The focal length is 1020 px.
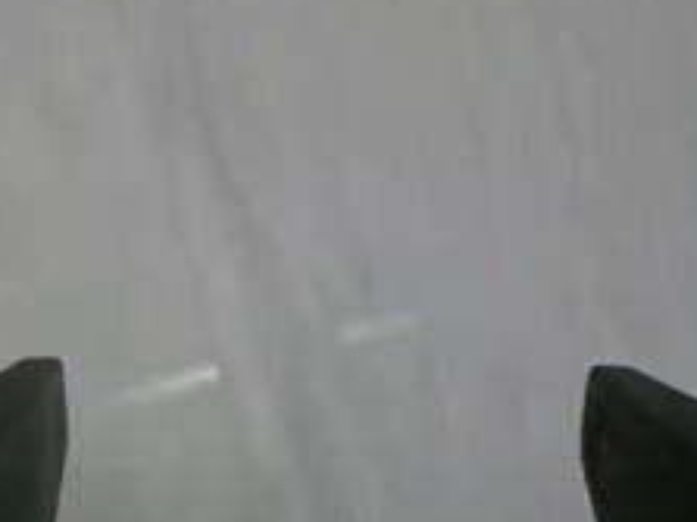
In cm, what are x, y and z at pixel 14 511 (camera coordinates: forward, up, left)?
(8.4, -2.1, 2.9)

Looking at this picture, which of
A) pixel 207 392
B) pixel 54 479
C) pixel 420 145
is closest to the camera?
pixel 54 479

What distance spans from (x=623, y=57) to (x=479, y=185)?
5.0cm

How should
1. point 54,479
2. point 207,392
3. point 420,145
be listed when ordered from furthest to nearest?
point 420,145, point 207,392, point 54,479

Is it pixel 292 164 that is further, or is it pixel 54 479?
pixel 292 164

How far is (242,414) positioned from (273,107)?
6.5 cm

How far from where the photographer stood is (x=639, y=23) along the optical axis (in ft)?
0.793

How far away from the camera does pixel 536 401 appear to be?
20.9 cm

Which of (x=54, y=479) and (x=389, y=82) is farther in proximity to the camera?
(x=389, y=82)

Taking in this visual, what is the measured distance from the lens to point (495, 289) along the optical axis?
0.702 feet

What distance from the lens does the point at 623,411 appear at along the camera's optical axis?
0.100 m

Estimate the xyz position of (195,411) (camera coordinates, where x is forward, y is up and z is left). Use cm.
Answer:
(19.1, -2.8, 3.0)

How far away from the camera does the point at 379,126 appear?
0.713ft

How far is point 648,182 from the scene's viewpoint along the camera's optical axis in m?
0.230

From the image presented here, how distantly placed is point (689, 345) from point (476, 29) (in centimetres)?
8.2

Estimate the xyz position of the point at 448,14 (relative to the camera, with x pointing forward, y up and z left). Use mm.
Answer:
(229, 56, -22)

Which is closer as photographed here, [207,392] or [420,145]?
[207,392]

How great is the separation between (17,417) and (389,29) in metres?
0.158

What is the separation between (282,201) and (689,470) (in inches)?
5.06

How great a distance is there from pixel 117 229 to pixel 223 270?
2.3 centimetres

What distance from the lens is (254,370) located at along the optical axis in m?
0.196

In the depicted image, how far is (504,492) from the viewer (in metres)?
0.203

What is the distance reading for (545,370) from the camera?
0.212m
